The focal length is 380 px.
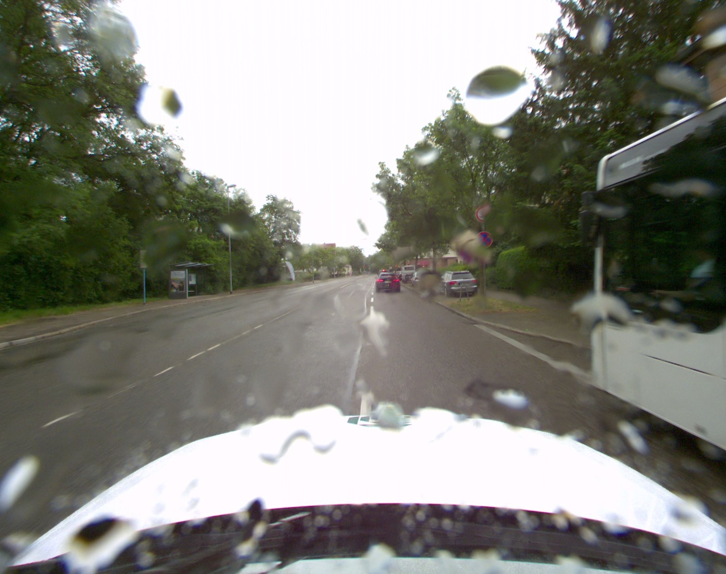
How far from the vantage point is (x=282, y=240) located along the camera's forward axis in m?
55.2

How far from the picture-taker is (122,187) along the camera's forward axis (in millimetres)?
28875

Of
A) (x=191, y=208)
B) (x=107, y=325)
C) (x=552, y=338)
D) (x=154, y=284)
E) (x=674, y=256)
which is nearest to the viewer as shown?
(x=674, y=256)

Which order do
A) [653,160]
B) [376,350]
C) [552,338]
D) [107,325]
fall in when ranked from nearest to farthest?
[653,160], [376,350], [552,338], [107,325]

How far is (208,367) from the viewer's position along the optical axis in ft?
21.4

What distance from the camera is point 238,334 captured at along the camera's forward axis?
9893mm

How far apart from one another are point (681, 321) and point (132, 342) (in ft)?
35.8

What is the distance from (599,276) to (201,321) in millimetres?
12745

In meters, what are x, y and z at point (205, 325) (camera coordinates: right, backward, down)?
(-5.04, -12.54, 1.21)

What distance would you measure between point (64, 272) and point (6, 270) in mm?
4221

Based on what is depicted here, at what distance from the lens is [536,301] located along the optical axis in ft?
50.1

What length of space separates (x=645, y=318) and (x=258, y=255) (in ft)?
152

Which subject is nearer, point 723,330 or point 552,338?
point 723,330

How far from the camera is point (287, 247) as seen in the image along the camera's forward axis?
184ft

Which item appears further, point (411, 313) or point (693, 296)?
point (411, 313)

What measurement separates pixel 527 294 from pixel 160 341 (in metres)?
15.7

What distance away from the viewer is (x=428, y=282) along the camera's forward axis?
34.5 metres

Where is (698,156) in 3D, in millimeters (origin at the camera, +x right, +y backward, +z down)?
(2492, -2739, -959)

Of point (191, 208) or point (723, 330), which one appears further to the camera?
point (191, 208)

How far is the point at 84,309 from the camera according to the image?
20.9 metres

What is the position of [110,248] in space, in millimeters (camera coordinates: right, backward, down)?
(-16475, -25493, -2559)

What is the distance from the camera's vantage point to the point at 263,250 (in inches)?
1886

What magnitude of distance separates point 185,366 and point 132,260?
24.5 meters
